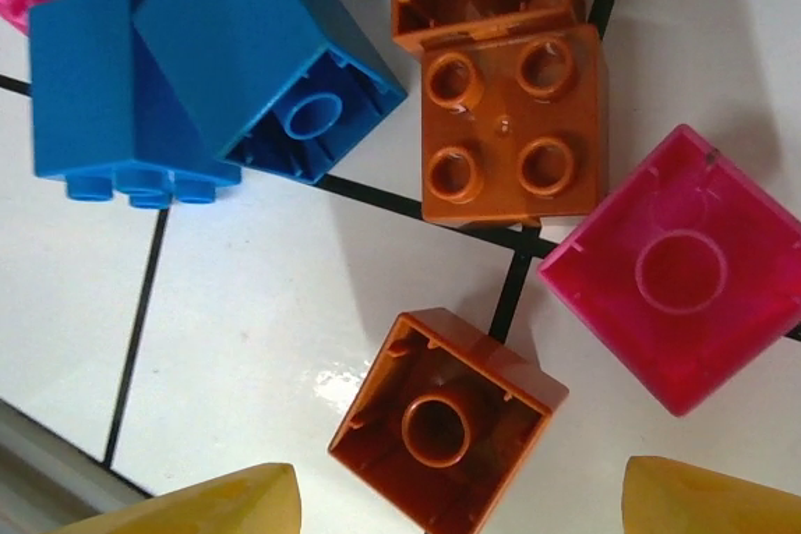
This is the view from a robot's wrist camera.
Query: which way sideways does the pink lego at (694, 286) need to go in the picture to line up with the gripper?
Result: left
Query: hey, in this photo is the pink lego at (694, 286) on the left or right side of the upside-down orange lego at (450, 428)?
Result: right
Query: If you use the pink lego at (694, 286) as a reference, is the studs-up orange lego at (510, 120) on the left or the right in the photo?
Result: left
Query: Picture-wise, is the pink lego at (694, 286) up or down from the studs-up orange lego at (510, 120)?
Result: down
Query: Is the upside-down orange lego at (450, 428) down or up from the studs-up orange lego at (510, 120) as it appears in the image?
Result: down
